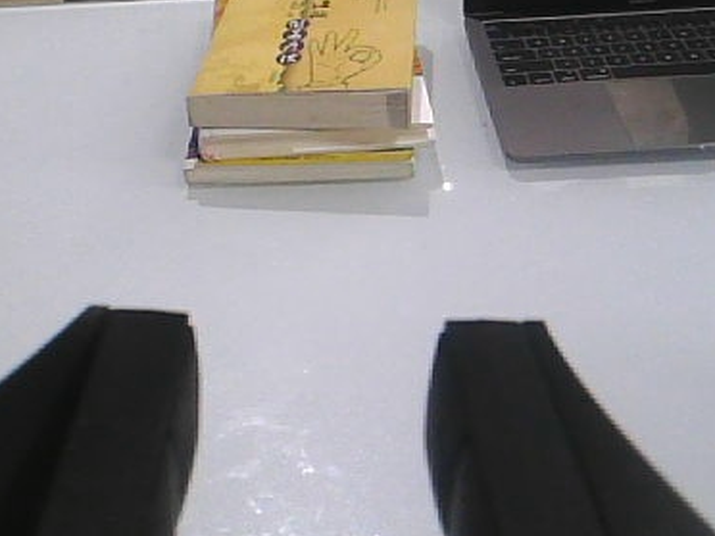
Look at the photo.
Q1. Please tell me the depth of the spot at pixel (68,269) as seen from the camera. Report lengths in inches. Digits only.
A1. 22.2

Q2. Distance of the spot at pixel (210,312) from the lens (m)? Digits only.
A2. 0.534

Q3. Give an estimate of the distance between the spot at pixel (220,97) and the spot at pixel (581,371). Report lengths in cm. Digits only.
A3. 27.6

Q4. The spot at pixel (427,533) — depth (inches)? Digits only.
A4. 16.8

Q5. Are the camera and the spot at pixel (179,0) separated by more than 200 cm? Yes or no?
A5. no

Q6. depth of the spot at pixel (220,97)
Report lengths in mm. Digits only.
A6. 592

